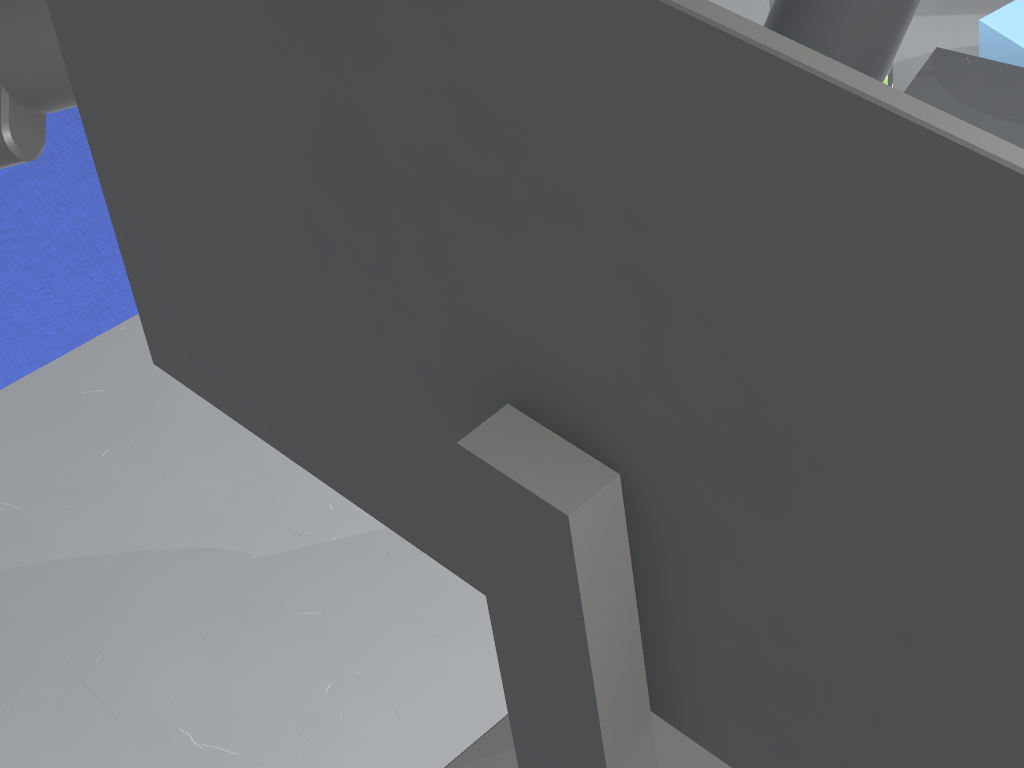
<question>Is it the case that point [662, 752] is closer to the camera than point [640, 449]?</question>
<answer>Nope.</answer>
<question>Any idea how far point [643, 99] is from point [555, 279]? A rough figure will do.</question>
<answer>My estimate is 0.11 metres.</answer>
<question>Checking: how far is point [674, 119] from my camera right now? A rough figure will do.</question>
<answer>0.74 metres.</answer>
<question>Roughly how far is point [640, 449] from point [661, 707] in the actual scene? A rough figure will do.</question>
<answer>0.14 metres</answer>
